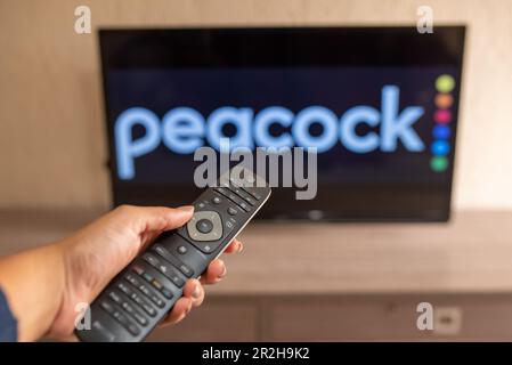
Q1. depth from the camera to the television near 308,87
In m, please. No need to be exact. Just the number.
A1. 1.7

